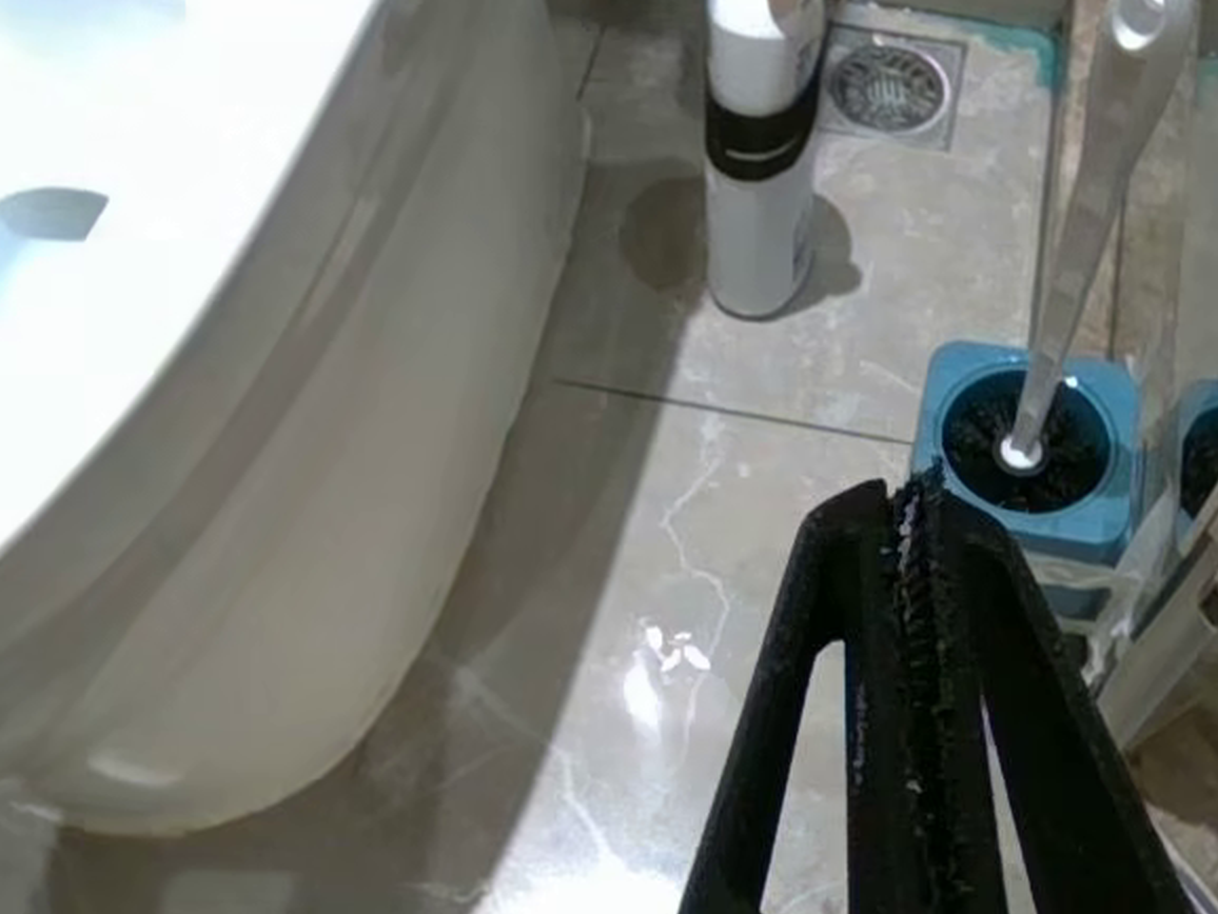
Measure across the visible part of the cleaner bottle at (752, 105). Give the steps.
Real size ≈ 6.0 cm
Edges: (707, 104), (816, 108)
Apparent size = sqrt((816 - 707)^2 + (108 - 104)^2) = 109 px
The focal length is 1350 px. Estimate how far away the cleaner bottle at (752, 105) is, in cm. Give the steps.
Depth = focal length * real size / apparent size = 1350 * 6.0 / 109 = 74.3 cm
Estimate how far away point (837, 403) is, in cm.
83.0
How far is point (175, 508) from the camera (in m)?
0.410
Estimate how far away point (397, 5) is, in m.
0.435
